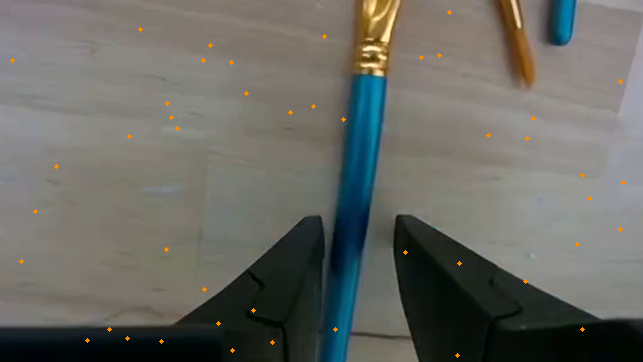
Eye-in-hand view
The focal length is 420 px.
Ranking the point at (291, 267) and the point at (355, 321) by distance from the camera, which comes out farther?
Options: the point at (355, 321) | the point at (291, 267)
the point at (355, 321)
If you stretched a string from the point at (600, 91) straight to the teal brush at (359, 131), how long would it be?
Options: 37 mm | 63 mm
63 mm
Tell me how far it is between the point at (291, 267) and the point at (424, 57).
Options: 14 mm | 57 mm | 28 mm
57 mm
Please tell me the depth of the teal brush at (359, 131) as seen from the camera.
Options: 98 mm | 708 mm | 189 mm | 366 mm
98 mm
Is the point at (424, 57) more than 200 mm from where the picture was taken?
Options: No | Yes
No
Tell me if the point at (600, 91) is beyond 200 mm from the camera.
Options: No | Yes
No
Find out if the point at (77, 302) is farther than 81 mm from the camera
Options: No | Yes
Yes
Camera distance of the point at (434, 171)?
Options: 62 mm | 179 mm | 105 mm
105 mm
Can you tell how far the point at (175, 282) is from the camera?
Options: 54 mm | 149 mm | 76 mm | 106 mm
106 mm
